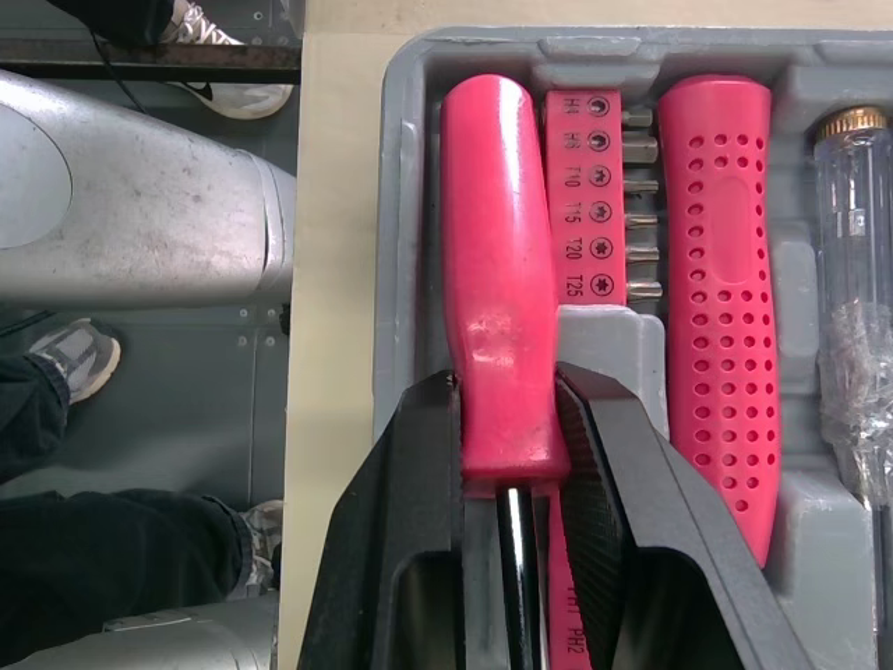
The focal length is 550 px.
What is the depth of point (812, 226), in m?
0.117
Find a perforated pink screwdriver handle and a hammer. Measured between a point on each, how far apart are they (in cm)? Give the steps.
Perforated pink screwdriver handle: pixel (717, 278), depth ≈ 11.1 cm
Hammer: pixel (496, 351), depth ≈ 9.1 cm
Gap in the image plane ≈ 4.9 cm
Depth gap = 11.1 − 9.1 = 2.0 cm
Distance = √(gap in the image plane² + depth gap²) = √(4.9² + 2.0²) = 5.3 cm
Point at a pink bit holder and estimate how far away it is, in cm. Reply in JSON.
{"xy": [574, 194], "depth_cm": 11.5}
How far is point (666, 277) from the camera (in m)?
0.119
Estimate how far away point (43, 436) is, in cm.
71.0
